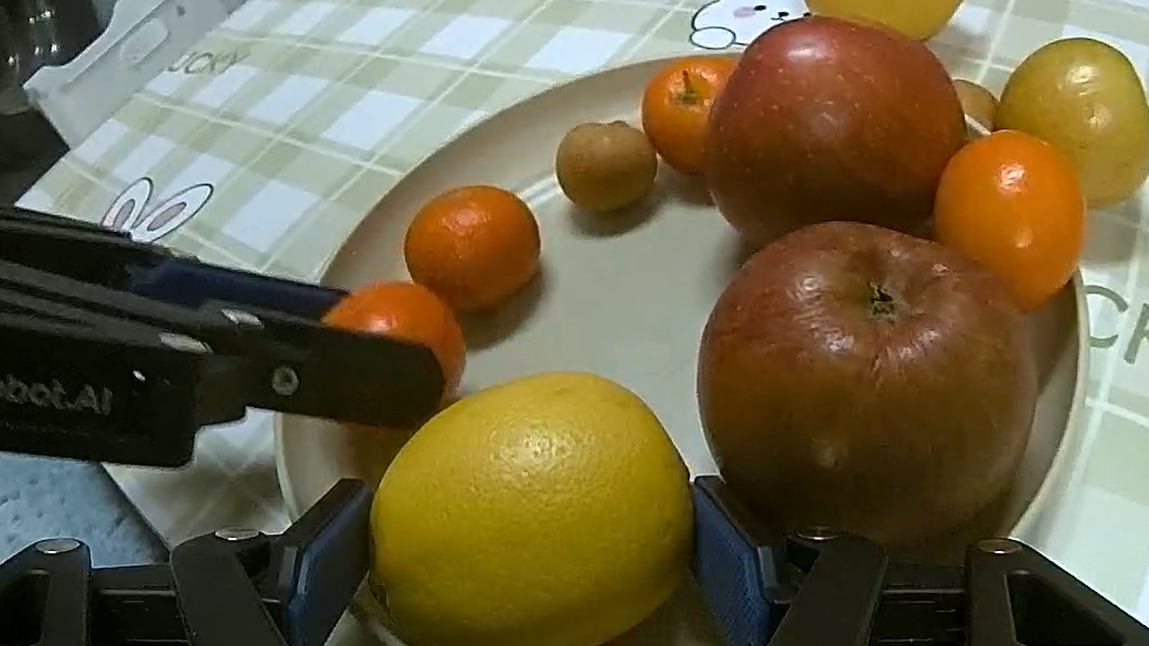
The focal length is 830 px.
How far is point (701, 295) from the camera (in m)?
0.219
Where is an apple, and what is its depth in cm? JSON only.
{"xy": [864, 364], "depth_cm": 12.6}
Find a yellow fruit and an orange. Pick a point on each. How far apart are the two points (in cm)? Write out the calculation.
Yellow fruit: pixel (533, 519), depth ≈ 11.7 cm
Orange: pixel (1011, 204), depth ≈ 15.0 cm
Gap across the image ≈ 11.2 cm
Depth gap = 15.0 - 11.7 = 3.3 cm
Total distance = √(gap across the image² + depth gap²) = √(11.2² + 3.3²) = 11.7 cm
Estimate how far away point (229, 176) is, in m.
0.353
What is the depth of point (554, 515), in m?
0.118
